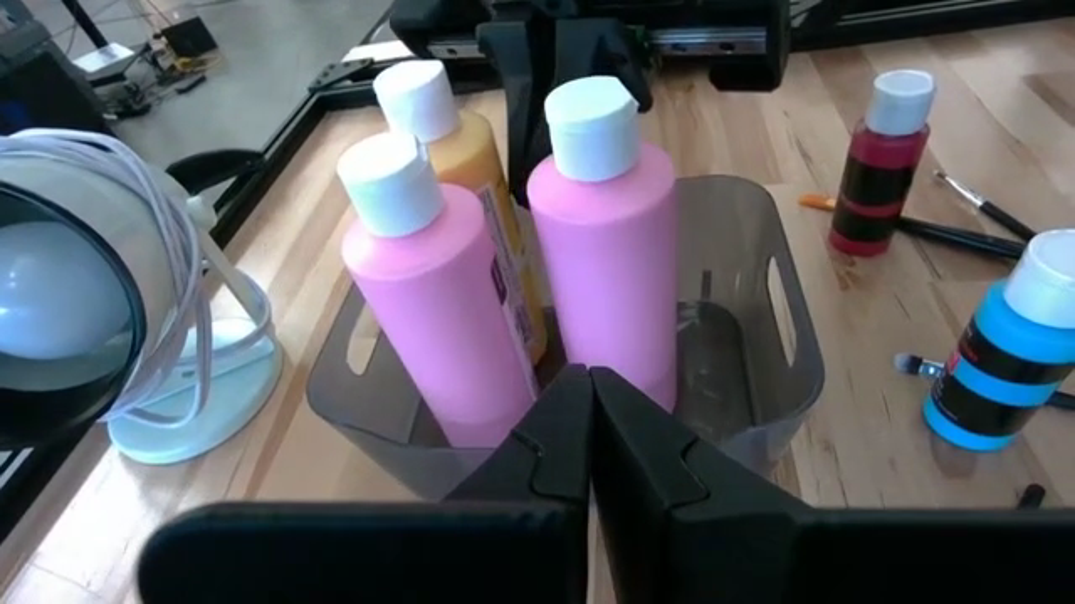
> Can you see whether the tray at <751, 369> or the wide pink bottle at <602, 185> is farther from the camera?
tray
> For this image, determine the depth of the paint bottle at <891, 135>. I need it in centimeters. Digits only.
27
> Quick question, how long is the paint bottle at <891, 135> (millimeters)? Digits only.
101
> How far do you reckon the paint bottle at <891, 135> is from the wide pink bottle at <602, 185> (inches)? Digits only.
7
